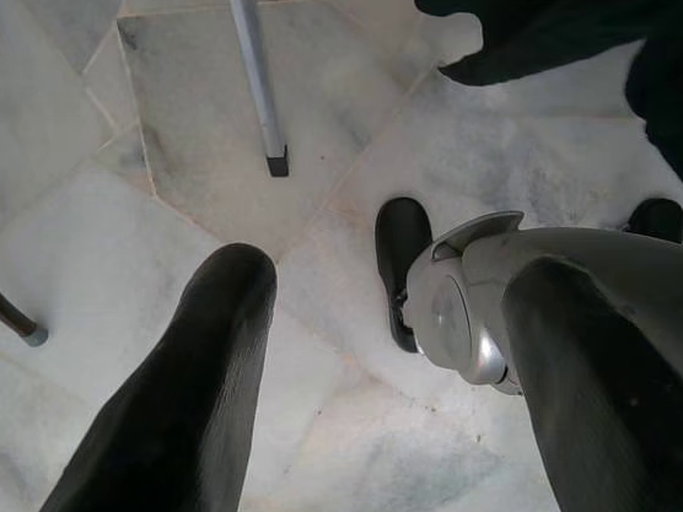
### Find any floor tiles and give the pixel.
107,256

